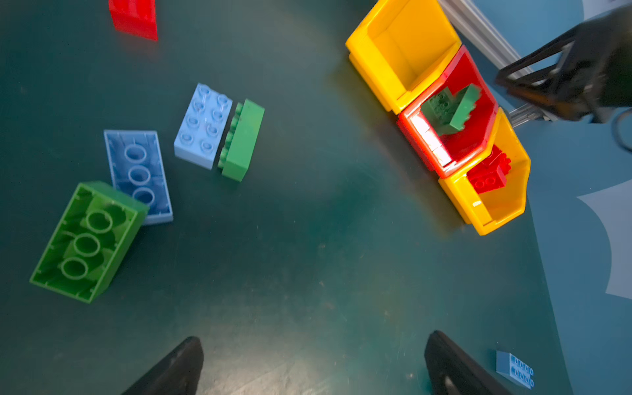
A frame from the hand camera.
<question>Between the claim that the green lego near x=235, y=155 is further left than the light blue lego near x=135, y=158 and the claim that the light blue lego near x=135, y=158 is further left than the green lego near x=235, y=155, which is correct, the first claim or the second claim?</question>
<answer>the second claim</answer>
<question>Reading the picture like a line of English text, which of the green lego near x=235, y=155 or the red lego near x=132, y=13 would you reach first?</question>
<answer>the red lego</answer>
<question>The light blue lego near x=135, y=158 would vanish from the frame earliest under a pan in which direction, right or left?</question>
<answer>right</answer>
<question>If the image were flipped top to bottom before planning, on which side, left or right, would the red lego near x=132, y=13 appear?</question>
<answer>left</answer>
